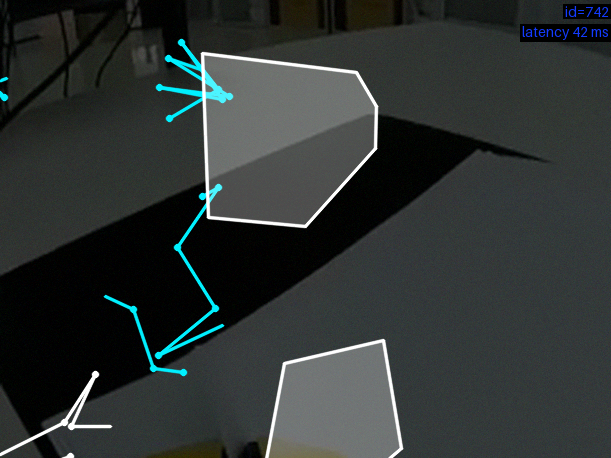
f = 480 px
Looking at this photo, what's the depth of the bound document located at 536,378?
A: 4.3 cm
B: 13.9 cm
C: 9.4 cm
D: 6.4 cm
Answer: B
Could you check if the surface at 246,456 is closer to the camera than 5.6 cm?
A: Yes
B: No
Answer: B
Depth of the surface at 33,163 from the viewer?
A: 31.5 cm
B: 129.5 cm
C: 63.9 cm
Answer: A
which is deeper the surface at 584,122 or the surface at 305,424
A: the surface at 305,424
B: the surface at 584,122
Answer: B
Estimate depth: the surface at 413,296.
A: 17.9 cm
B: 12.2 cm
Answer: A
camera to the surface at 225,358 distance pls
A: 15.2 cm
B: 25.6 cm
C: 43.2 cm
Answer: A
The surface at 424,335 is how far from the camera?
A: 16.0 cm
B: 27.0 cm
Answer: A
